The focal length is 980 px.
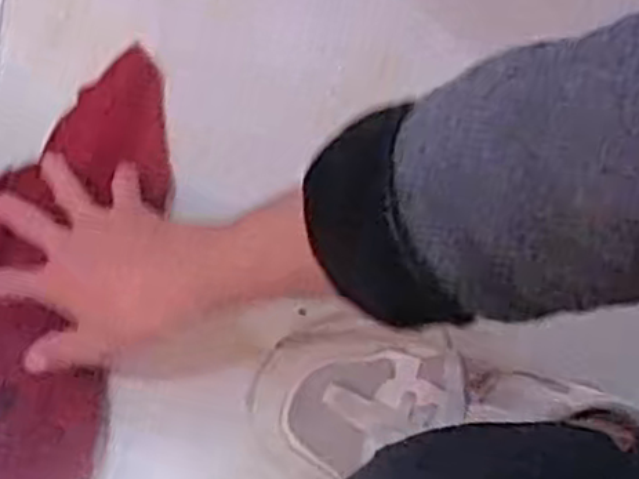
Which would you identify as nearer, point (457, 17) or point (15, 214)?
point (15, 214)

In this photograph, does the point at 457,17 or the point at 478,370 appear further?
the point at 457,17

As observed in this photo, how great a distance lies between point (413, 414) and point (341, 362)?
1.97 inches

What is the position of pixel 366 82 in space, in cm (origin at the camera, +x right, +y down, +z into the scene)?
(3.2, -10.9, 67.8)

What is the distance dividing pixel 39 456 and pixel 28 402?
3.2cm

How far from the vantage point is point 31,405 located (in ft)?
1.90

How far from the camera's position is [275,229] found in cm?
58.5

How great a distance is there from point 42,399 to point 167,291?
9.8 centimetres

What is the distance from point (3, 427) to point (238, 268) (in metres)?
0.17

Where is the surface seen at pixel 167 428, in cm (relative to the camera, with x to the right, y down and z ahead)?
(-9.2, 11.4, 59.5)

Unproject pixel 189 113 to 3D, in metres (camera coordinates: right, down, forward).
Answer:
(-0.088, -0.085, 0.660)

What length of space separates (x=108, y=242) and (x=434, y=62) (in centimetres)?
25.7

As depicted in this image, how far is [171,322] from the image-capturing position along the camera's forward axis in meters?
0.60

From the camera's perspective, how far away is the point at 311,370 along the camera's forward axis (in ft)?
1.91

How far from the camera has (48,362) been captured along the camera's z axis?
1.917 feet

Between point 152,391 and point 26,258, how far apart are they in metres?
0.11

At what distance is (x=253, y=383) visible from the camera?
1.935 feet

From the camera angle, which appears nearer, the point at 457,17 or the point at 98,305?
the point at 98,305

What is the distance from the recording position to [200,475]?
595mm

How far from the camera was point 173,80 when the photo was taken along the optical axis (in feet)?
2.19

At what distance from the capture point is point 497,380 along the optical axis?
1.850 feet
